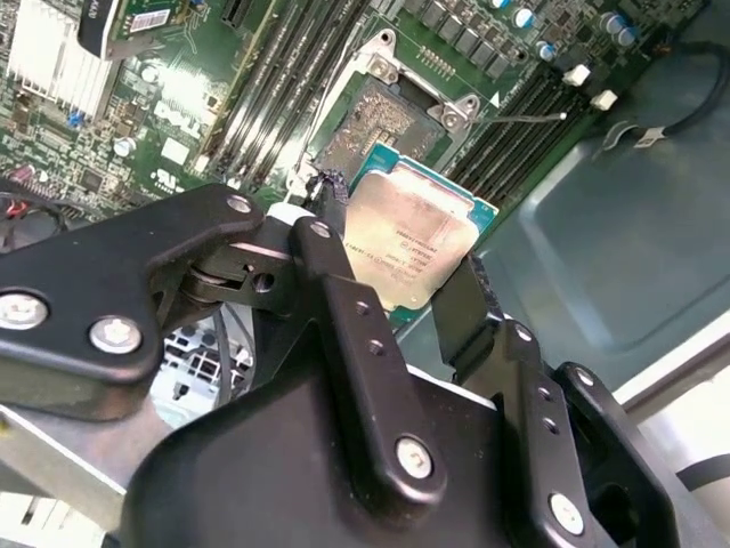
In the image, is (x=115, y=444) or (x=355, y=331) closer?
(x=115, y=444)

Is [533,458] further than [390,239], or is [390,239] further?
[390,239]

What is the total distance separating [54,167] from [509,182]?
268 mm

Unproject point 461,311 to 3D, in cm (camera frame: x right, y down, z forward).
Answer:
(3.1, 1.3, 14.4)

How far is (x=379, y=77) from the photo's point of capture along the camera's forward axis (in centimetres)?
23.0

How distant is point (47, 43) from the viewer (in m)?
0.220

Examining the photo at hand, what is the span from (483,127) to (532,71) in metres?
0.036

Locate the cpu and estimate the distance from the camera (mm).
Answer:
(412, 236), 148 mm

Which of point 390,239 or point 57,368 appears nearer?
point 57,368

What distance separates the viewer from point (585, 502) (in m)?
0.074

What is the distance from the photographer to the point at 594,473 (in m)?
0.100

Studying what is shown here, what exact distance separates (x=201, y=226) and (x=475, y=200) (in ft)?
0.295

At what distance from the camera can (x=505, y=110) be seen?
9.59 inches

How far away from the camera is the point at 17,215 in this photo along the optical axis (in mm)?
273

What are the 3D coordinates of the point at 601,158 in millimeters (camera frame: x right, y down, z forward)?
(126, -59, 237)

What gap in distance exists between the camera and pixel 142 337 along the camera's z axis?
64 mm

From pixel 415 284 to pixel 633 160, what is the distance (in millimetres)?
138

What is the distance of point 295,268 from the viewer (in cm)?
10.5
